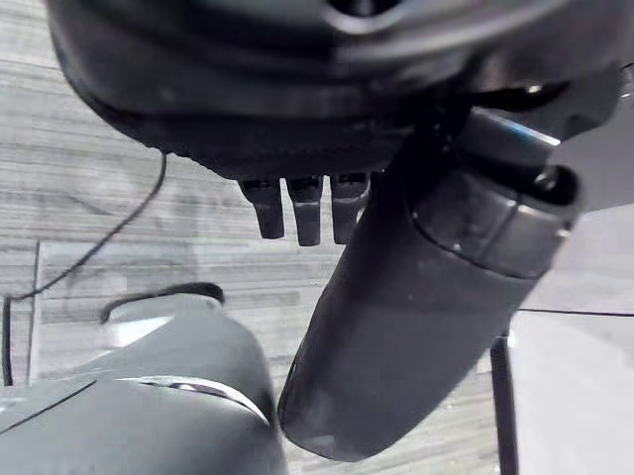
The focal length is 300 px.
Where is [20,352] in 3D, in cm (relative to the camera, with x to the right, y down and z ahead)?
(-49.1, 16.3, 46.7)

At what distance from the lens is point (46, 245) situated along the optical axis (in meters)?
0.48

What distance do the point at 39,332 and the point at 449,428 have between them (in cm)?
93.0

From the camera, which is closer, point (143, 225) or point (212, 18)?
point (212, 18)

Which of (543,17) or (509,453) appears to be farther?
(509,453)

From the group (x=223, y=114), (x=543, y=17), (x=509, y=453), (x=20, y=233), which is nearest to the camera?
(x=543, y=17)

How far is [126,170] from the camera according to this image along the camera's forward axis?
53.5 cm

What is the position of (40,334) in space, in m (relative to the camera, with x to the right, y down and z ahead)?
(-0.470, 0.138, 0.480)

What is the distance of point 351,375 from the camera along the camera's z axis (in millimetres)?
66

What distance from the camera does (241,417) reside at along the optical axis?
0.15 meters

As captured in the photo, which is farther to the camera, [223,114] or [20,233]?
[20,233]

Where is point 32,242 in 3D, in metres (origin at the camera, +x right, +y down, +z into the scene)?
(-0.478, -0.010, 0.475)

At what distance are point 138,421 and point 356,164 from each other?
13.9 cm

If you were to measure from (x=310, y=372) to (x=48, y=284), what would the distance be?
0.61 metres

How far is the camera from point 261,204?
0.13m

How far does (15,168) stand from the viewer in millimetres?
474

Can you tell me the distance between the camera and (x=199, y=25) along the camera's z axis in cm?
4.2

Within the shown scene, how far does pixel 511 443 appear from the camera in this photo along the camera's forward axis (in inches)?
30.85

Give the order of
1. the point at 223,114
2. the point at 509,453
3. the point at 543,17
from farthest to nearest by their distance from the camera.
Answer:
the point at 509,453 → the point at 223,114 → the point at 543,17

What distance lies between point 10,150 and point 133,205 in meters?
0.19

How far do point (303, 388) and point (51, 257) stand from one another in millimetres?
608

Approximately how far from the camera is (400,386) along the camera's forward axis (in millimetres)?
62
